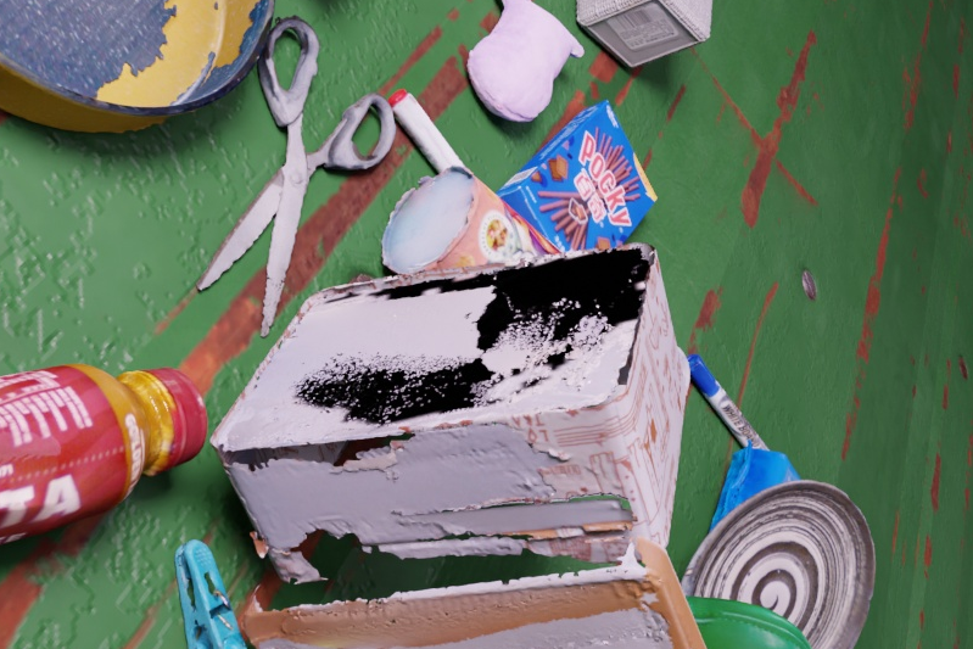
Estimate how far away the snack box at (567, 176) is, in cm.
77.0
